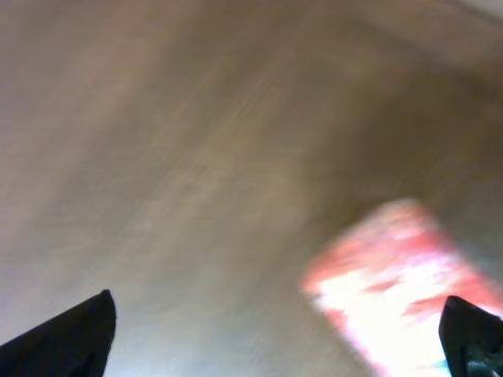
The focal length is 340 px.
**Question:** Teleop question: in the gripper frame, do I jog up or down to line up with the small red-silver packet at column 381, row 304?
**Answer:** down

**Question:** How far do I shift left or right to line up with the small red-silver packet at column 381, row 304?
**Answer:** 0.050 metres right

